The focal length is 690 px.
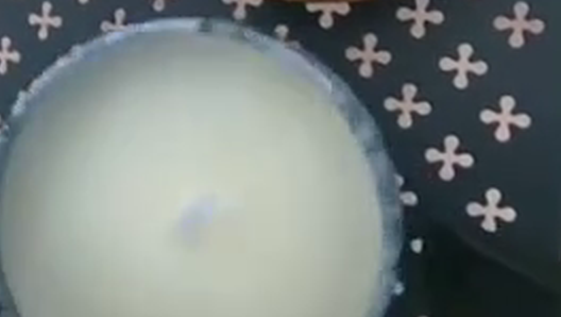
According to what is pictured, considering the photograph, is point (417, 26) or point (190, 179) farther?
point (417, 26)

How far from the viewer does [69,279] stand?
9.2cm

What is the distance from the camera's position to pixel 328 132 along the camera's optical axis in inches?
3.62

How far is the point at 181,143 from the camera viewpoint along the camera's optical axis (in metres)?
0.093

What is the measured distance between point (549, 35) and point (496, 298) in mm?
52

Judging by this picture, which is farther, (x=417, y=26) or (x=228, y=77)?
(x=417, y=26)

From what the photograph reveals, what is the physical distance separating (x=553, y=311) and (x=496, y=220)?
43 mm

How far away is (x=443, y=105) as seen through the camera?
0.127 metres

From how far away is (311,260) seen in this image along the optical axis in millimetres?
92

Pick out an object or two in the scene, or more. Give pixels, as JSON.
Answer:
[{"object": "glass", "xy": [188, 286]}]

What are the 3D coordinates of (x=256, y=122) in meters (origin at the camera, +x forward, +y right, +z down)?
(0.093, -0.004, -0.005)

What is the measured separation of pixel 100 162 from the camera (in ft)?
0.306

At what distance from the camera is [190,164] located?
0.093 metres

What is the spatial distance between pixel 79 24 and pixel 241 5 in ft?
0.107

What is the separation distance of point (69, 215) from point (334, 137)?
0.038 meters

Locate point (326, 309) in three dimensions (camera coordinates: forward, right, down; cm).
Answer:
(9.2, 0.5, 1.9)

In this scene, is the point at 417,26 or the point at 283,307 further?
the point at 417,26

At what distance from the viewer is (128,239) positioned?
92 millimetres
